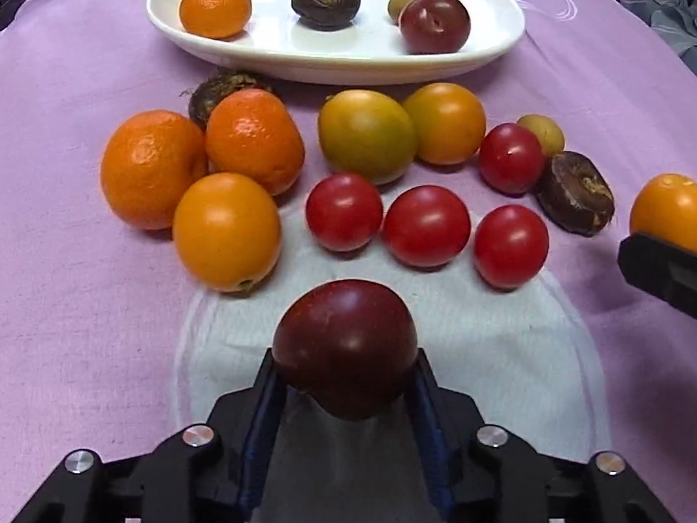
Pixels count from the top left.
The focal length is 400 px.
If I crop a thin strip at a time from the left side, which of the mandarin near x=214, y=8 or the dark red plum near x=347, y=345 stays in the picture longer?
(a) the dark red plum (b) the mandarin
(a)

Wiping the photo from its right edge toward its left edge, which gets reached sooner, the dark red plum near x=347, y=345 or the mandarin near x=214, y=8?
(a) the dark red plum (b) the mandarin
(a)

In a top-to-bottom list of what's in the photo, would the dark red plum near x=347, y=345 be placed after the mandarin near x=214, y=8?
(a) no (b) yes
(b)

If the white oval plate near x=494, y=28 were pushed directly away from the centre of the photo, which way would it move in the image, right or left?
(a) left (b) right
(b)

